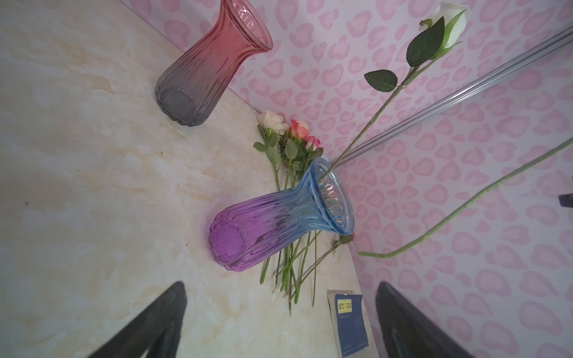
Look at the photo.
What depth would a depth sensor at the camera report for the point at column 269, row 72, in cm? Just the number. 60.5
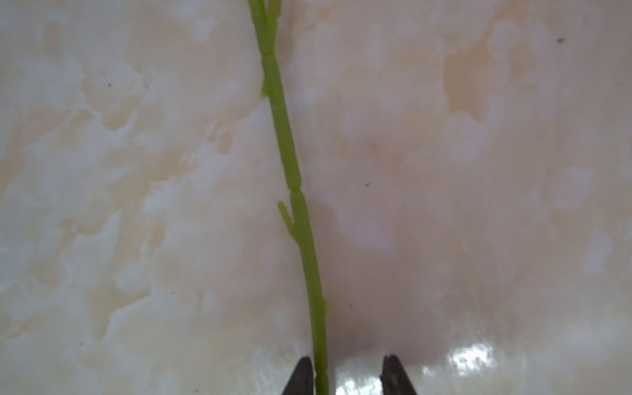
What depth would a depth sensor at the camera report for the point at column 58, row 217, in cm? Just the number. 11.3
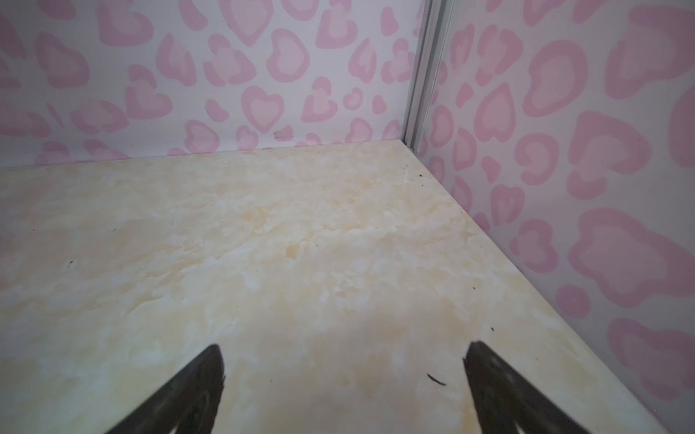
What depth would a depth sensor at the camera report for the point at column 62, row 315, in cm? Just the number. 20.8
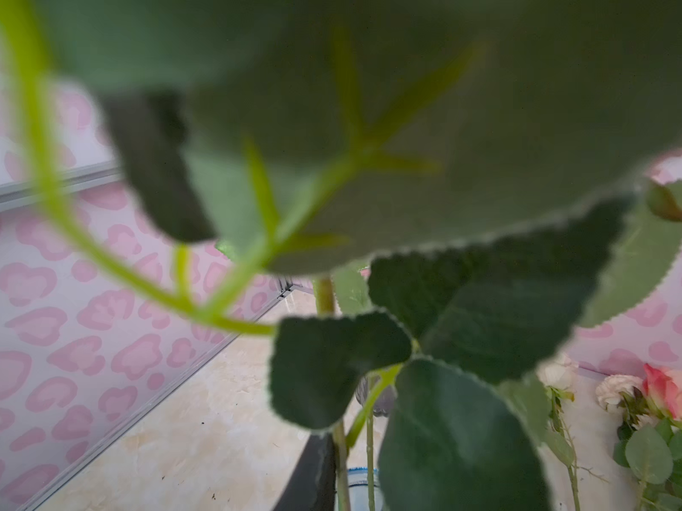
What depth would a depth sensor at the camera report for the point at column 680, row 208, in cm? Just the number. 9.0
